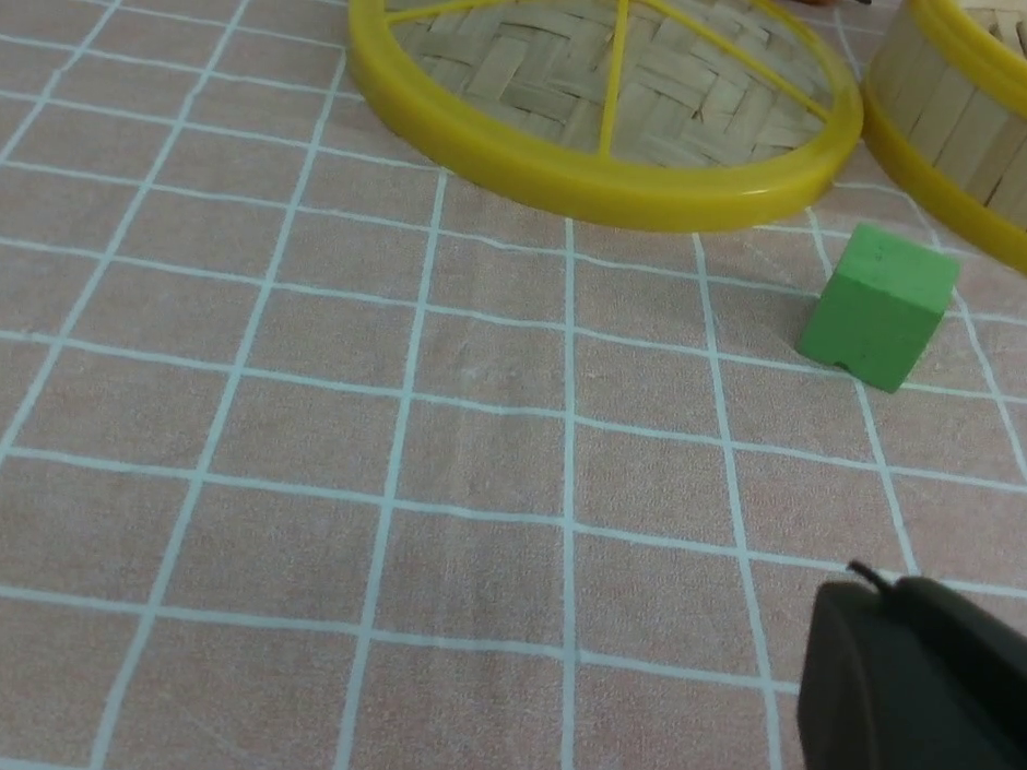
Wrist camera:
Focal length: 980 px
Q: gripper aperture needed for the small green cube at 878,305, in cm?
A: 3.5 cm.
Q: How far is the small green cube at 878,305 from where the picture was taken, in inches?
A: 12.0 in.
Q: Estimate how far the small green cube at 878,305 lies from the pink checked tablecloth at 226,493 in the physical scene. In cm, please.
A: 20.1 cm.
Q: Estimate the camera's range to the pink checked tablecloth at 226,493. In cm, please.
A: 24.7 cm.
